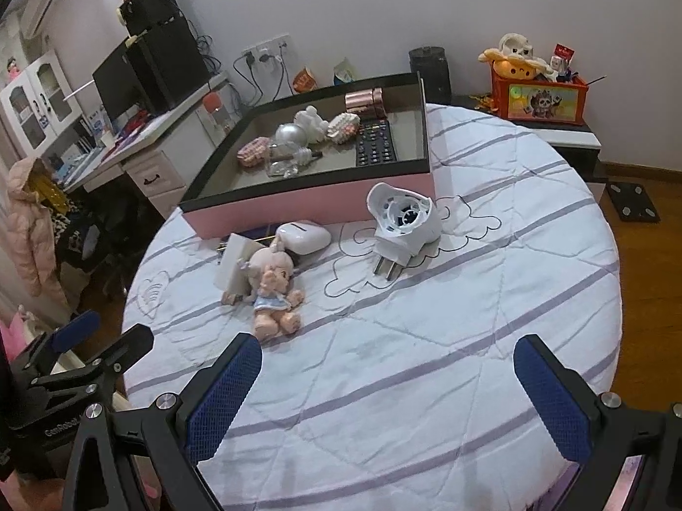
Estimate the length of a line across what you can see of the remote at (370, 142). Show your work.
True size: about 4.3 cm
Edge pixels: (356, 144), (392, 140)
Apparent size = sqrt((392 - 356)^2 + (144 - 140)^2) = 36 px
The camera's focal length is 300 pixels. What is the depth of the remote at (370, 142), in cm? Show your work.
Depth = focal length * true size / apparent size = 300 * 4.3 / 36 = 35.8 cm
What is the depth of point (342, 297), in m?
0.238
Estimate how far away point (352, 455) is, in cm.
15.8
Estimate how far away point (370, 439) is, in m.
0.163
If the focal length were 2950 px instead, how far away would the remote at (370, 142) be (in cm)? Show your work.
Depth = focal length * true size / apparent size = 2950 * 4.3 / 36 = 352.4 cm
